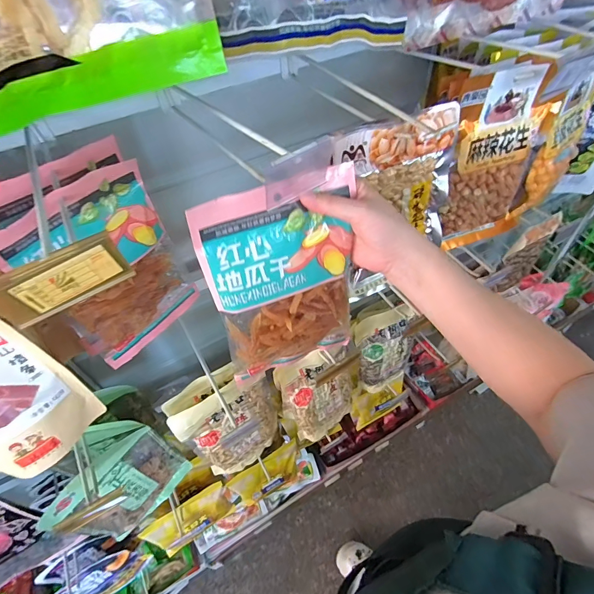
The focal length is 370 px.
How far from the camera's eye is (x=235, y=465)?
0.723m

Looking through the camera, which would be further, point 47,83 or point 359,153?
point 359,153

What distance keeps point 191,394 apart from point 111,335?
213mm

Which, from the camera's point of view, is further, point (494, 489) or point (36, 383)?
point (494, 489)

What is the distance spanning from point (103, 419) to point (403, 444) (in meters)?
1.236

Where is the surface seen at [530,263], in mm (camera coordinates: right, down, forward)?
(536, -76, 833)

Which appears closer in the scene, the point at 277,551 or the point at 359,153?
the point at 359,153

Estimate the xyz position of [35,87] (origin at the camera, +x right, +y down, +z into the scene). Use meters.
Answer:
(-0.152, -0.122, 0.219)

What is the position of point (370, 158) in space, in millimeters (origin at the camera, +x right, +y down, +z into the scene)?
(81, -153, 406)

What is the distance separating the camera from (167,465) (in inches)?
26.10

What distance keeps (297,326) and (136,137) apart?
0.402 m

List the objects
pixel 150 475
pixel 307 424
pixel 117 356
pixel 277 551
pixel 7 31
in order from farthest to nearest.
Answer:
pixel 277 551 → pixel 307 424 → pixel 150 475 → pixel 117 356 → pixel 7 31

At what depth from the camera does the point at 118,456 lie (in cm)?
55.3

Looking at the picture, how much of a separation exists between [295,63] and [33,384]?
1.681ft

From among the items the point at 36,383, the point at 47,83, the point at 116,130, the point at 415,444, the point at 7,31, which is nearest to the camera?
the point at 7,31

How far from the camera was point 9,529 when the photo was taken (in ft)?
1.645

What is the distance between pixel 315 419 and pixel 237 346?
388 mm

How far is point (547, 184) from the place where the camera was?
22.79 inches

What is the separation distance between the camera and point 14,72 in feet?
0.688

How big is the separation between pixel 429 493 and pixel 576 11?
1.427 m

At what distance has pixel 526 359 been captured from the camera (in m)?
0.333

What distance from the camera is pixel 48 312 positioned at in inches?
9.62

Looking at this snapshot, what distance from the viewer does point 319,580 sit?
1254 mm
